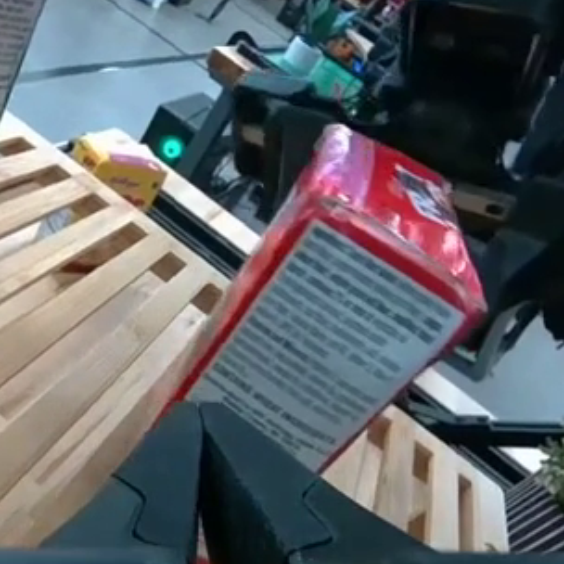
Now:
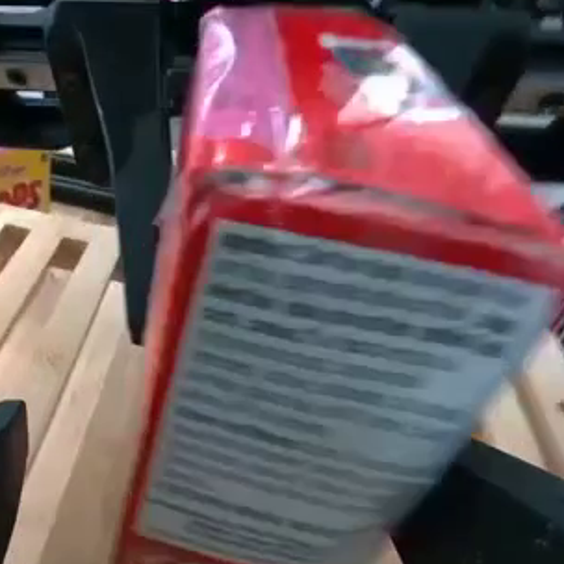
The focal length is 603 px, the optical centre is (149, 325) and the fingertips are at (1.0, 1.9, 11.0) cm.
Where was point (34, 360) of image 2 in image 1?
[124, 327]
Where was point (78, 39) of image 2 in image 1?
[282, 125]
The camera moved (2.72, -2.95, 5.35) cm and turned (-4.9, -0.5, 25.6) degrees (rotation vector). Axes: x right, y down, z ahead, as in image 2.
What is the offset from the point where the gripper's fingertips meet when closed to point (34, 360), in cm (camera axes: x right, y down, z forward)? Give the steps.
Match in image 1: (124, 327)
Lens distortion: small
Without the rotation = (124, 327) rotated by (4.9, 0.5, -25.6) degrees = (121, 287)
Parallax in x = 121 − 34 = 87 px
Pixels from centre = 121 − 149 = -28 px
Depth = (focal length × move right − pixels from centre × move ahead) ÷ parallax = (603 × 2.72 − (-28) × 5.35) ÷ 87 = (1640.16 − (-149.8)) ÷ 87 = 1789.96 ÷ 87 = 20.6 cm
Right of the camera = (x − centre x) × depth ÷ focal length = (34 − 149) × 20.6 ÷ 603 = -3.9 cm
Down from the camera = (y − centre y) × depth ÷ focal length = (360 − 325) × 20.6 ÷ 603 = 1.2 cm
From the fingertips = (right, down, depth) − fingertips = (-3.9, 1.2, 20.6) − (1.0, 1.9, 11.0) = (-4.9, -0.7, 9.6) cm
Between the fingers? no
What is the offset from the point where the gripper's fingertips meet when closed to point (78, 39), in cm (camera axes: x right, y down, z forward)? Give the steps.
Match in image 1: (282, 125)
Lens distortion: small
Without the rotation = (282, 125) rotated by (4.9, 0.5, -25.6) degrees = (177, 26)
Parallax in x = 177 − 78 = 99 px
Pixels from centre = 177 − 149 = 28 px
Depth = (focal length × move right − pixels from centre × move ahead) ÷ parallax = (603 × 2.72 − 28 × 5.35) ÷ 99 = (1640.16 − 149.8) ÷ 99 = 1490.36 ÷ 99 = 15.1 cm
Right of the camera = (x − centre x) × depth ÷ focal length = (78 − 149) × 15.1 ÷ 603 = -1.8 cm
Down from the camera = (y − centre y) × depth ÷ focal length = (39 − 325) × 15.1 ÷ 603 = -7.2 cm
From the fingertips = (right, down, depth) − fingertips = (-1.8, -7.2, 15.1) − (1.0, 1.9, 11.0) = (-2.8, -9.1, 4.1) cm
Between the fingers? no
